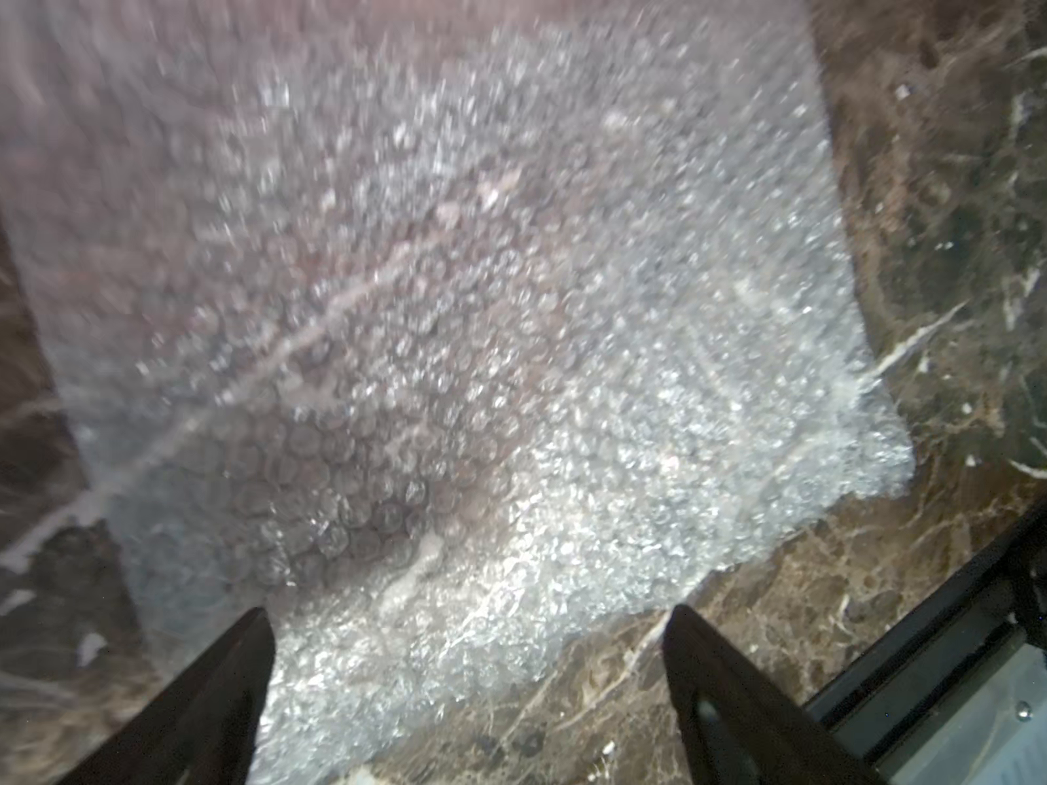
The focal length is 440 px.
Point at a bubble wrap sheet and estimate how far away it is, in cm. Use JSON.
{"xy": [435, 265], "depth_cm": 15.6}
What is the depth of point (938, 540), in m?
0.229
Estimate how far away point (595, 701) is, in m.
0.172
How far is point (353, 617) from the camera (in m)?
0.147
